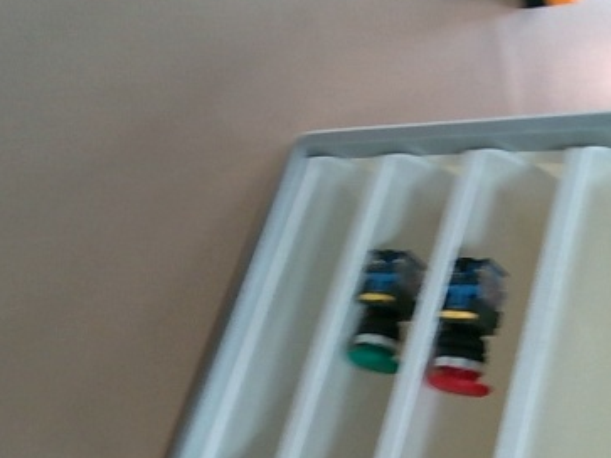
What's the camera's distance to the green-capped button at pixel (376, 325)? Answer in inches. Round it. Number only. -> 16
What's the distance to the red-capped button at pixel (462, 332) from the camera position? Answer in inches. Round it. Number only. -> 15
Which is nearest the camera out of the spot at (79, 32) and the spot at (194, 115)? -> spot at (79, 32)
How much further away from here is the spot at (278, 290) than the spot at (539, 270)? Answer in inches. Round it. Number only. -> 3
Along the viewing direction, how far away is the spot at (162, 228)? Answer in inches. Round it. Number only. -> 16
